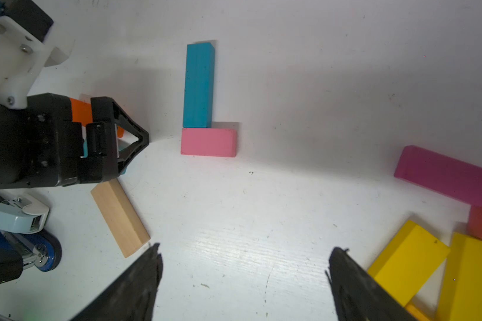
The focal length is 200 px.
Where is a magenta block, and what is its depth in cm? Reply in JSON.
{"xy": [445, 175], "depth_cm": 16.4}
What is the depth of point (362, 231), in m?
0.187
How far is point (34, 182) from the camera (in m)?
0.151
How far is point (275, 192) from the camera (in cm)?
20.7
